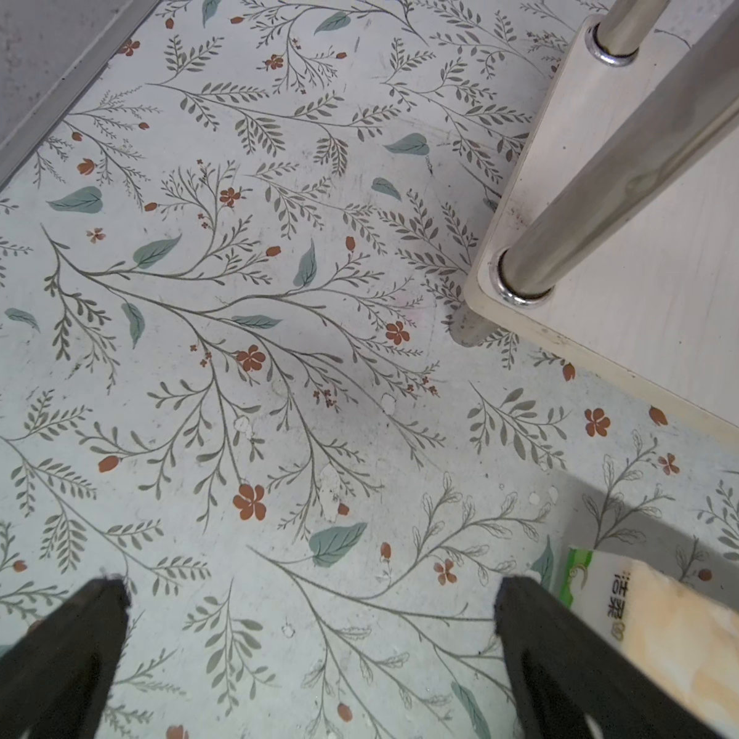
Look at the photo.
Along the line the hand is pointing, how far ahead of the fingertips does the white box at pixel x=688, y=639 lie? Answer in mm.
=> 37
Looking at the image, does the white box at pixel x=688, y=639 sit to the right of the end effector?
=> yes
